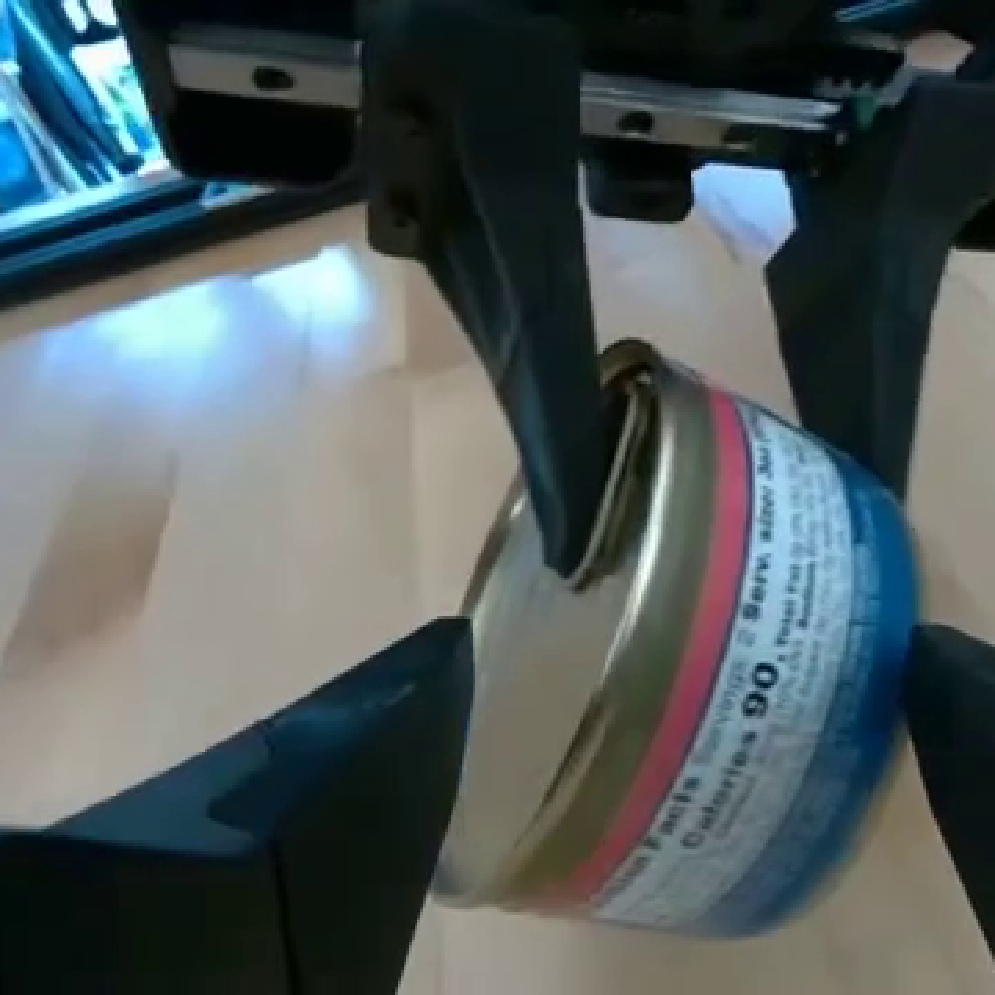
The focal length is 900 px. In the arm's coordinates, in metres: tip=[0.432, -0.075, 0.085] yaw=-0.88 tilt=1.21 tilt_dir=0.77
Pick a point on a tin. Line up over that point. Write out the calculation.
Tin: at (684, 678)
Going straight down, the gripper lands at: (692, 662)
Offset right in the image ≈ -0.001 m
Offset up in the image ≈ -0.004 m
Image right, in the arm's axes = (cos(yaw), sin(yaw)) = (cos(-0.88), sin(-0.88)) = (0.637, -0.771)
Image up, in the arm's axes = (-sin(yaw), cos(yaw)) = (0.771, 0.637)
Move = offset right × image right + offset up × image up = -0.001 × (0.637, -0.771) + (-0.004) × (0.771, 0.637) = (-0.004, -0.002) m
Goal = tip + move = (0.432, -0.075) + (-0.004, -0.002) = (0.428, -0.077) m
Length of the move = √((-0.004)² + (-0.002)²) = 0.004 m
Lined up before moving (within 0.02 m)? 0.004 < 0.02, so yes
